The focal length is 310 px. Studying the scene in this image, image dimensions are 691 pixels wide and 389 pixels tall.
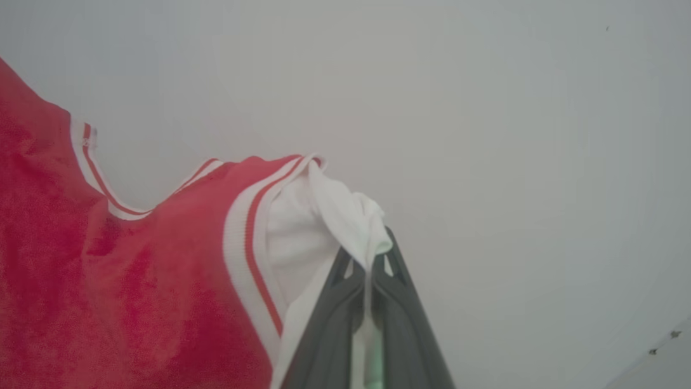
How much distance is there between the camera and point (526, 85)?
0.927 feet

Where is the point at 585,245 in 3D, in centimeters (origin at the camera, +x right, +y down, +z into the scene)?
(24.1, 5.2, 30.2)

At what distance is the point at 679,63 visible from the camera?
25.2 centimetres

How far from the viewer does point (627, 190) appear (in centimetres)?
27.8

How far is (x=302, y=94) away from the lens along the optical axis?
0.320 meters

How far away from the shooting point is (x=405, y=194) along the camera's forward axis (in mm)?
329

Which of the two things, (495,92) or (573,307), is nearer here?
(495,92)

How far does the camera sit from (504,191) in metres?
0.304

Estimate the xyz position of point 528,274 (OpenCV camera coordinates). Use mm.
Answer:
(201, 88, 336)

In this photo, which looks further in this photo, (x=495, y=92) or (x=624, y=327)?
(x=624, y=327)

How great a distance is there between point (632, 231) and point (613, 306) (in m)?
0.101

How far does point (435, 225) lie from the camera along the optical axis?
13.20 inches

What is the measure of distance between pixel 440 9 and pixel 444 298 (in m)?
0.309

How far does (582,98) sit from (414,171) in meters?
0.172

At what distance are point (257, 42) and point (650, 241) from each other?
1.430 feet

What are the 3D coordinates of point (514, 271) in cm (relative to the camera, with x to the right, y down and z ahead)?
(18.7, 8.5, 33.8)

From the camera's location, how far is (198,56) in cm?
32.5

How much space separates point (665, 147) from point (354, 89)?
12.00 inches

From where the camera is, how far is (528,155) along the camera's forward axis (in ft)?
0.967

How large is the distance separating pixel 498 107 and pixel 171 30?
1.113 feet
